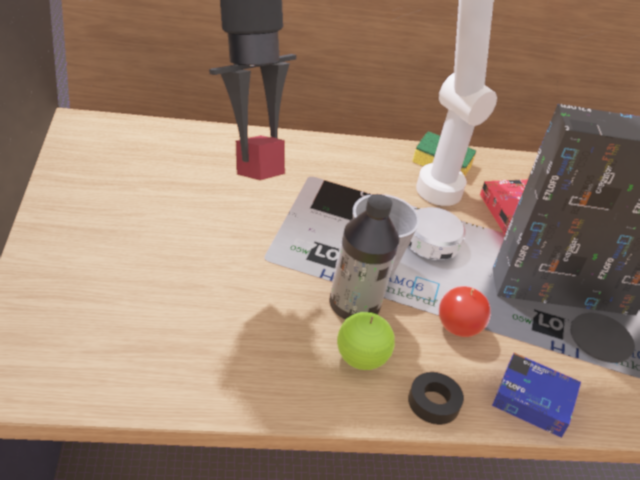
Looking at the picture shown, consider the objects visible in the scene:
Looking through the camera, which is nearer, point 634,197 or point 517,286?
point 634,197

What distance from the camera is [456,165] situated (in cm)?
119.4

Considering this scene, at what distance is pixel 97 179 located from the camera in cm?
115.6

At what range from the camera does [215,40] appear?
1.407 metres

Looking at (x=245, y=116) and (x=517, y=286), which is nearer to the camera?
(x=245, y=116)

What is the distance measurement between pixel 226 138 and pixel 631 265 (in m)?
0.649

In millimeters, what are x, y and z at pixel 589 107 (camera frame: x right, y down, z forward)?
(531, -261, 1542)

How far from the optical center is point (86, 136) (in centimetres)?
123.2

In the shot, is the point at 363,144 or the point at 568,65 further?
the point at 568,65

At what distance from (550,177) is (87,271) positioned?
596 millimetres

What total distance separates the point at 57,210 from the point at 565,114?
68.7 centimetres

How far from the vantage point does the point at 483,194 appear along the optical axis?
1.250 m

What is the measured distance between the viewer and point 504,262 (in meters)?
1.075

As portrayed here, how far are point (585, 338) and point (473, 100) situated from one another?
1.183 ft

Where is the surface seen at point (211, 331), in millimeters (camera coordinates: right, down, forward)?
(-134, 113, 968)

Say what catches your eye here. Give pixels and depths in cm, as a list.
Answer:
- block (261, 158): 91.0 cm

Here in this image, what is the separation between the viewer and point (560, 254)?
3.386 ft

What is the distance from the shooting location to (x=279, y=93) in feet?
3.036
